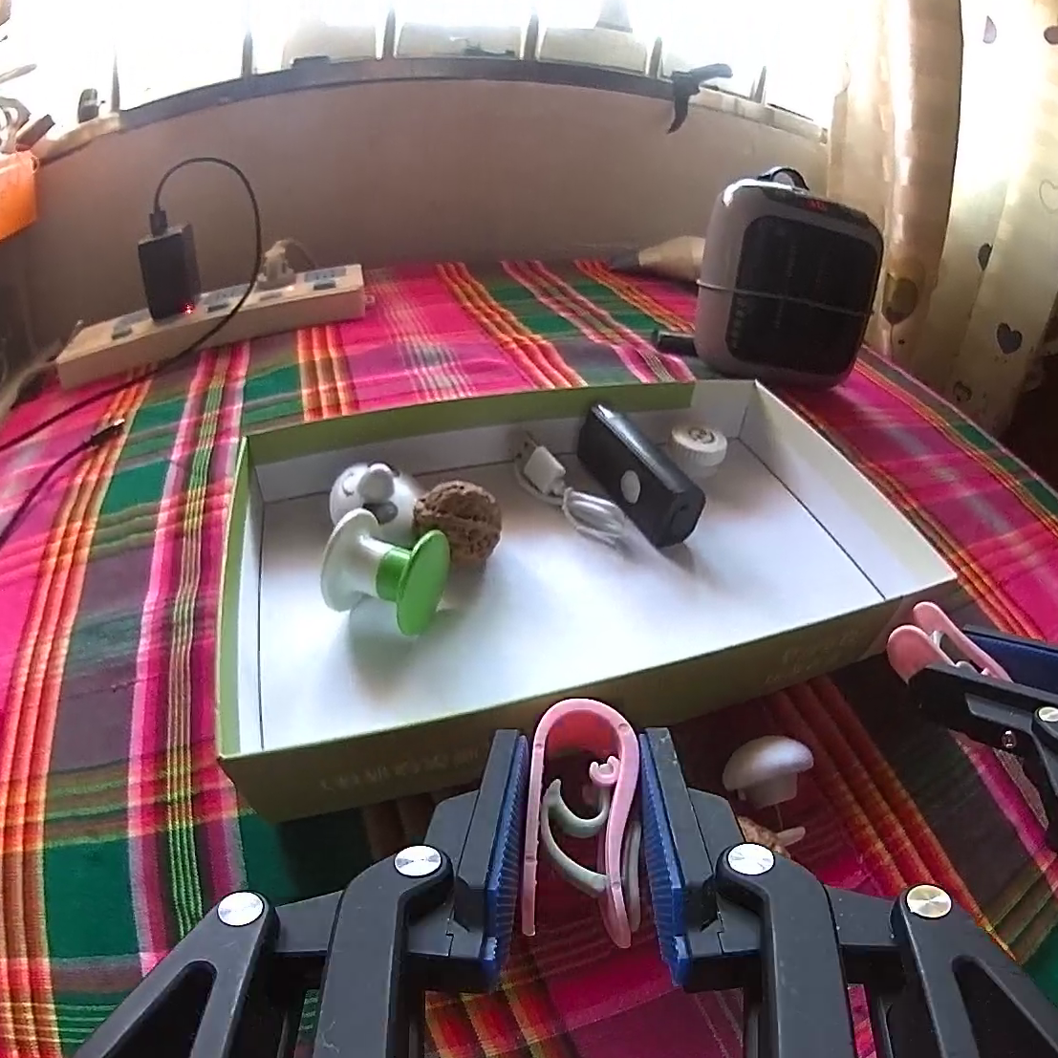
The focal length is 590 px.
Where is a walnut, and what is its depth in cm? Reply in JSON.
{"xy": [458, 522], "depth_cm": 19.0}
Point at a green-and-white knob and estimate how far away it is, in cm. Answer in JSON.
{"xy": [389, 570], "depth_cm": 17.0}
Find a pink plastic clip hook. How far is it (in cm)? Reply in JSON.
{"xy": [580, 708], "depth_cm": 11.6}
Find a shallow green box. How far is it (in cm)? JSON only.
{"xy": [485, 407], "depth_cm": 23.2}
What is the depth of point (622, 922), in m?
0.094
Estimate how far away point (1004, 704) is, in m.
0.127
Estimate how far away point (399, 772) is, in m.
0.135
